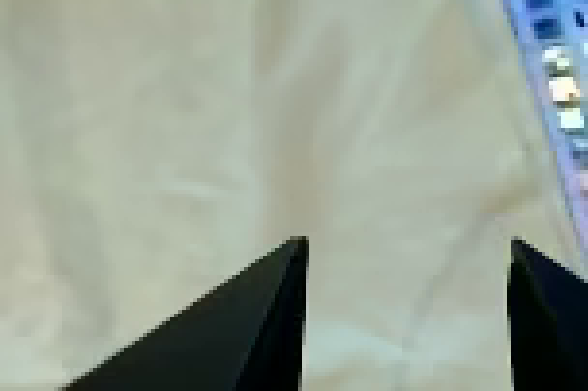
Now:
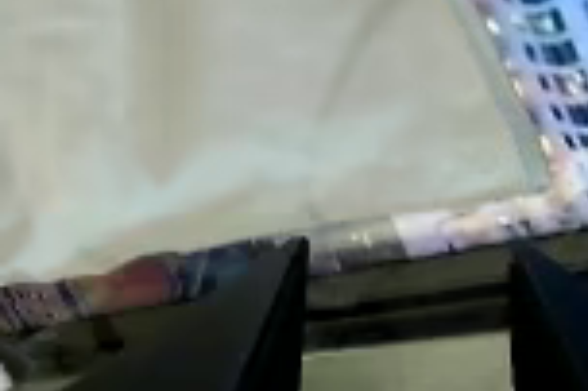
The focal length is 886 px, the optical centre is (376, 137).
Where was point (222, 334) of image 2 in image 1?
on the gripper
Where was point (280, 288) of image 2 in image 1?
on the gripper
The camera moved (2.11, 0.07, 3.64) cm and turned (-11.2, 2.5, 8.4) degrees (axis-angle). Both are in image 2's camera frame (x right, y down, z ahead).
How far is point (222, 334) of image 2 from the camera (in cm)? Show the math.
Same point in image 1: it moves with the camera, so can't triangulate
Depth: about 11.7 cm
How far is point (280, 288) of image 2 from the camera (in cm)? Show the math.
Same point in image 1: it moves with the camera, so can't triangulate
Depth: about 13.5 cm
